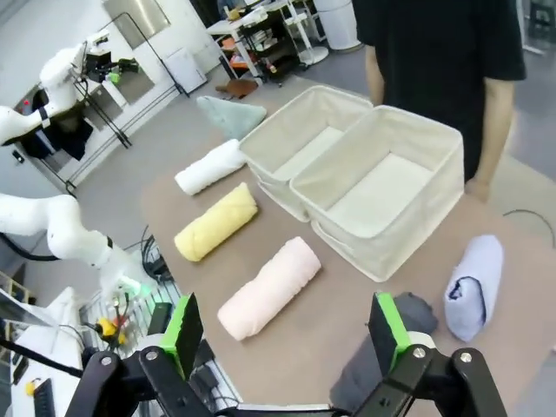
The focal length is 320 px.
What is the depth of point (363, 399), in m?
0.381
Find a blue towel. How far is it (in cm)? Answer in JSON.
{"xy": [472, 291], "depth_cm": 31.6}
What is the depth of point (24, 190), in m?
3.339
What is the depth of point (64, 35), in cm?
284.8
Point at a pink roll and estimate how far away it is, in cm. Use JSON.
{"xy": [259, 300], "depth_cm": 55.4}
